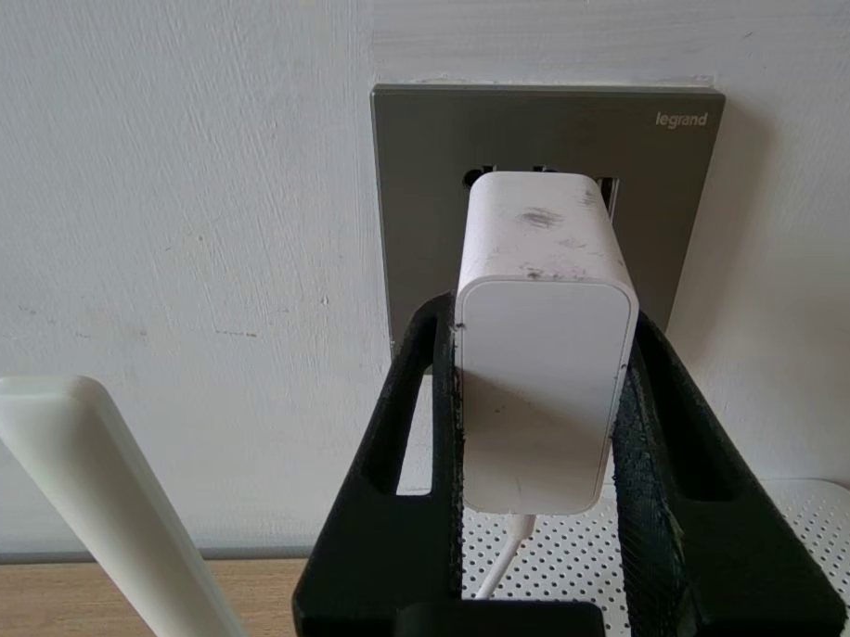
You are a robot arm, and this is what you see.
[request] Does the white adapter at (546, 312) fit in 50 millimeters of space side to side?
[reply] Yep
